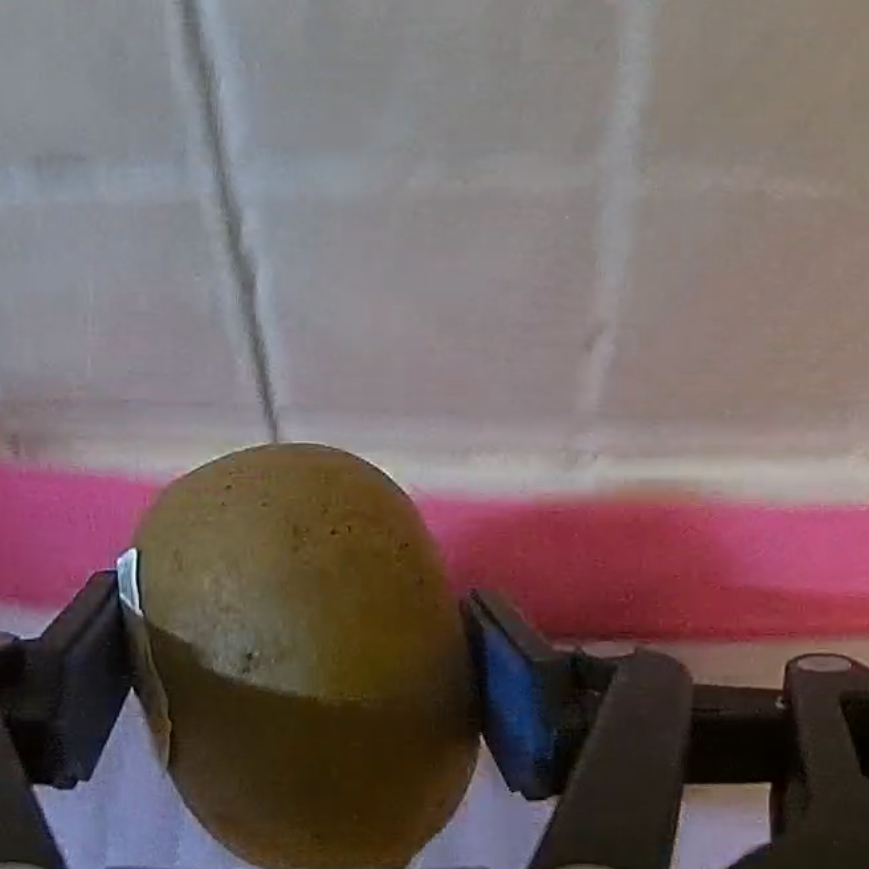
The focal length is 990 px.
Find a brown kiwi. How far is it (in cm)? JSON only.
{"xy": [301, 647], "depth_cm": 10.9}
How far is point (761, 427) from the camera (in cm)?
21.4
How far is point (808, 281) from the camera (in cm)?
18.2
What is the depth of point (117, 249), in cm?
20.0
